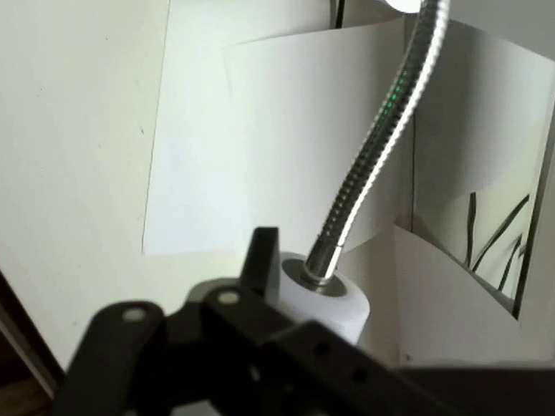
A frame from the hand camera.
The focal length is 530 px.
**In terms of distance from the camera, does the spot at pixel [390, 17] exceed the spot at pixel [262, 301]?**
yes

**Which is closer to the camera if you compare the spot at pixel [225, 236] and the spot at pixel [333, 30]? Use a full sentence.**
Between the spot at pixel [225, 236] and the spot at pixel [333, 30], the one that comes first in depth is the spot at pixel [333, 30].

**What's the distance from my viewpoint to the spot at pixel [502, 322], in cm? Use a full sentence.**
The spot at pixel [502, 322] is at a depth of 56.3 cm.

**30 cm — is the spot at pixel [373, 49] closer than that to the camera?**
no

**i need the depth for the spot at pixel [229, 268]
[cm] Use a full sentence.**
The depth of the spot at pixel [229, 268] is 62.4 cm.

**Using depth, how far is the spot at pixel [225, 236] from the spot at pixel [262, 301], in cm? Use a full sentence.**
A straight line from the spot at pixel [225, 236] to the spot at pixel [262, 301] would be 48.2 cm long.

